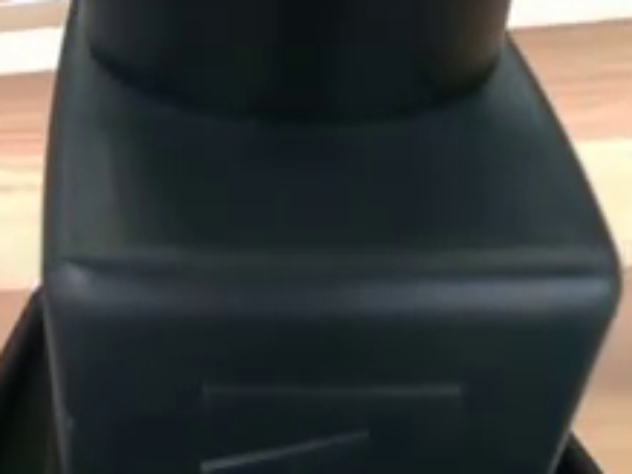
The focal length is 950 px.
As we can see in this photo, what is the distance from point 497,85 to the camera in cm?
7.1

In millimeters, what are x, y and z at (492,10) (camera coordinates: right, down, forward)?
(11, -15, 66)

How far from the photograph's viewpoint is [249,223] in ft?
0.183

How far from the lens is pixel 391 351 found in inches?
2.22

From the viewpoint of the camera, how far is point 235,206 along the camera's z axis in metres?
0.057

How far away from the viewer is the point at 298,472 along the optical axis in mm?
62

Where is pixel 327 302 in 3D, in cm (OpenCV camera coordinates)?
(0.1, 0.4, 5.4)

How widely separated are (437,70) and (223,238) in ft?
0.064

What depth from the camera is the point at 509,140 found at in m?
0.065

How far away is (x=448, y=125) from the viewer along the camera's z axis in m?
0.065

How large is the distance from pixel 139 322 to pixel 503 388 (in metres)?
0.023

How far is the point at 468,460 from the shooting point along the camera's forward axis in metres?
0.063

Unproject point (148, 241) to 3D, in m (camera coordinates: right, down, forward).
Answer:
(-0.010, 0.000, 0.054)

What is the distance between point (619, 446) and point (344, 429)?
372 mm

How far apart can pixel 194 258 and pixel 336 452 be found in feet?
0.056

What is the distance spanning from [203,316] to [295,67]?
0.058 ft

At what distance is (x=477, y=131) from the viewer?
0.214ft
